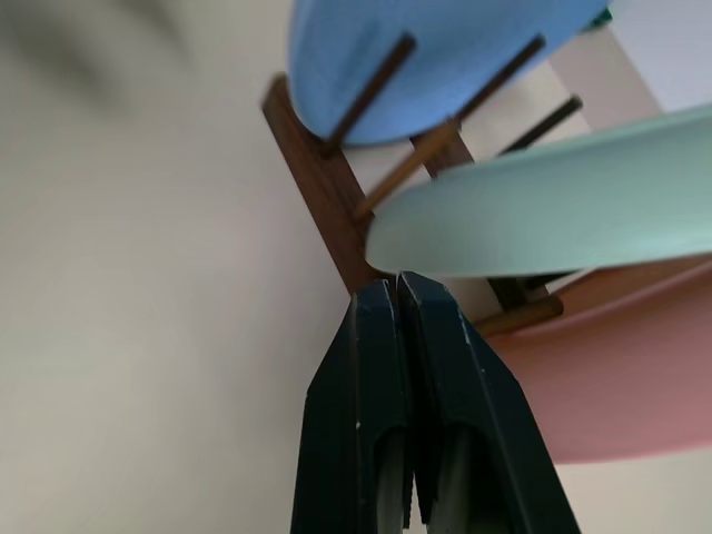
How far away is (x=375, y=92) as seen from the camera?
0.685ft

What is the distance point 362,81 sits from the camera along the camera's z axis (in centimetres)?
20.7

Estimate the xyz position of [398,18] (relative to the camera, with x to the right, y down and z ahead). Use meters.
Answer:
(0.021, -0.106, 0.186)

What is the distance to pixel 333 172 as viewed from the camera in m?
0.239

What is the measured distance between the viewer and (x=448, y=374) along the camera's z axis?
6.2 cm

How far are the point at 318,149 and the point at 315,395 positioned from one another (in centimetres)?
19.3

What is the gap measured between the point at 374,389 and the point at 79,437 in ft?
0.449

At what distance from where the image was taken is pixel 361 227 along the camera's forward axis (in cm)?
23.1

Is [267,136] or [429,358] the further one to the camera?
[267,136]

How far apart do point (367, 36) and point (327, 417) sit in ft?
0.564

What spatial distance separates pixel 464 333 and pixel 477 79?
9.43 inches

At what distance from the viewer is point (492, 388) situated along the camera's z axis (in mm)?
63

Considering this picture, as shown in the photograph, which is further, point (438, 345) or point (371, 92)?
point (371, 92)

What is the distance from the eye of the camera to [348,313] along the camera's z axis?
0.080 m

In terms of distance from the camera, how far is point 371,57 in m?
0.196

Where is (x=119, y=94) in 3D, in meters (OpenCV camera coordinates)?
(-0.108, -0.081, 0.204)

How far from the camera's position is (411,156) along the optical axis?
0.677 ft

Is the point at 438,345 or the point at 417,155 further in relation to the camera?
the point at 417,155

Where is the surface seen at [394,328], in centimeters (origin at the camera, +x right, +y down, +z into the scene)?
(0.7, 1.0, 7.3)

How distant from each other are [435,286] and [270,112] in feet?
0.627

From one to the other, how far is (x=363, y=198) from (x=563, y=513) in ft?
0.656
